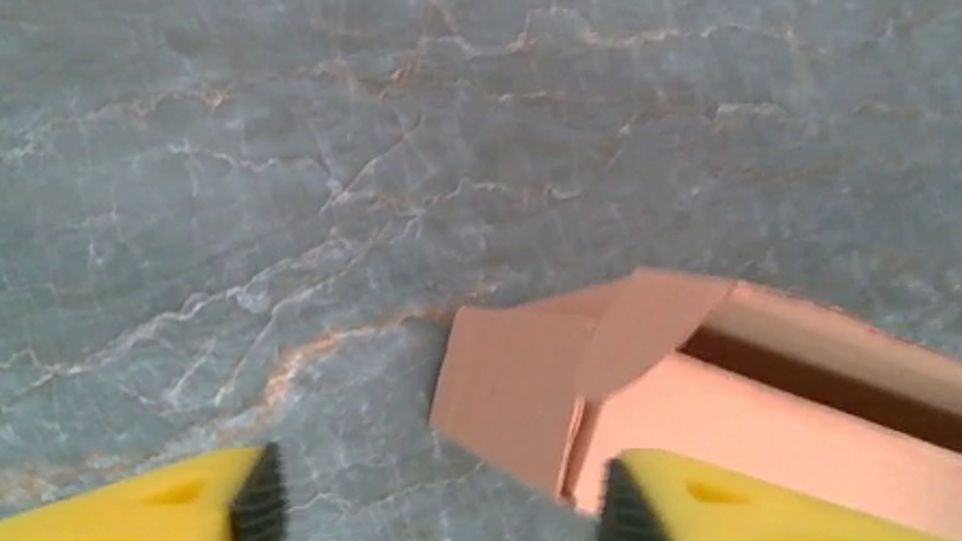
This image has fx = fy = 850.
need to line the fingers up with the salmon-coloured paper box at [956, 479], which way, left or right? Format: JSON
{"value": "right"}
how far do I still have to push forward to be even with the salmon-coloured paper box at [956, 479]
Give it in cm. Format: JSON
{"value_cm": 8.7}
